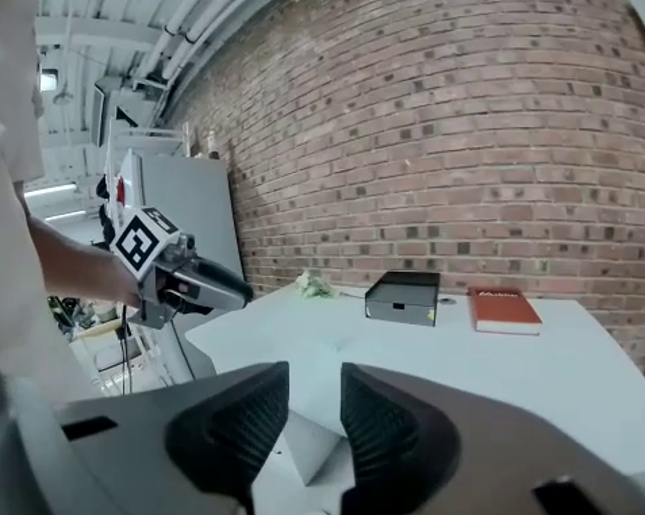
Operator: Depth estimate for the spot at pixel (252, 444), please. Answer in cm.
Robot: Approximately 6.4 centimetres.
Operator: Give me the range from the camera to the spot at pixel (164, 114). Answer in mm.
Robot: 1674 millimetres.
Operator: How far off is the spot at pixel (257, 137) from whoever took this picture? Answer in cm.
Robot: It's roughly 103.1 centimetres from the lens.
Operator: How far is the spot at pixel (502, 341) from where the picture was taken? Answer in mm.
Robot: 367 millimetres or so.
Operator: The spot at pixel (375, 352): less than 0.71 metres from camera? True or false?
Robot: True
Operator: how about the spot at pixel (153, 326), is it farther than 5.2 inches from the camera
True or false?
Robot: True
